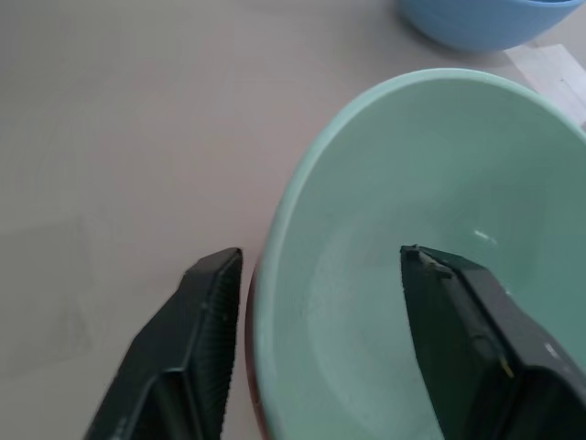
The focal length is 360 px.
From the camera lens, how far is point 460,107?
103 mm

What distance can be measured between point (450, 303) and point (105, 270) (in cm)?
13.3

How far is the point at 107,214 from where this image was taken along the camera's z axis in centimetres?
15.7

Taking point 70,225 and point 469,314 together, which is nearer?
point 469,314

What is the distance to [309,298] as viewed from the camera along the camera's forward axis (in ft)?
0.398

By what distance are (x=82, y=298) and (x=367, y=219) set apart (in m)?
0.115

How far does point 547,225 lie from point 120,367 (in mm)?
139

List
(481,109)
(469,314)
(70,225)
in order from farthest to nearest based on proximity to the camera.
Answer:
1. (70,225)
2. (481,109)
3. (469,314)

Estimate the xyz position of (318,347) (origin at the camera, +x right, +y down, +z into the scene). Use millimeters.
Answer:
(10, 43, 121)

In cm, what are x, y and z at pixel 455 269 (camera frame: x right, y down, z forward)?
(3.5, 1.0, 7.4)

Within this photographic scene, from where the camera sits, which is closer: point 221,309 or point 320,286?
point 221,309

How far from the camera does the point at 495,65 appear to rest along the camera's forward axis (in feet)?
0.828

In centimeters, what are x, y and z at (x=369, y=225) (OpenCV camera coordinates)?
(3.0, 0.2, 13.2)

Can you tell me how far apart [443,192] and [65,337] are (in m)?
0.153

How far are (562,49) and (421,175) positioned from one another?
9.67 inches

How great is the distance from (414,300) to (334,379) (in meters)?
0.048

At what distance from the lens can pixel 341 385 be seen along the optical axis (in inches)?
4.78

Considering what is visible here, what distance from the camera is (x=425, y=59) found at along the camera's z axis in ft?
0.780

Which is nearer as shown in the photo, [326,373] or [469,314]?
[469,314]

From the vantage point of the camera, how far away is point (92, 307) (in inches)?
5.58

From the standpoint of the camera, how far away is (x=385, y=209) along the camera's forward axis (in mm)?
133

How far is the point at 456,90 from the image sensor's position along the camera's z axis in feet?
0.318

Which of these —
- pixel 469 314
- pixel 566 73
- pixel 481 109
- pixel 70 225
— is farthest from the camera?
pixel 566 73
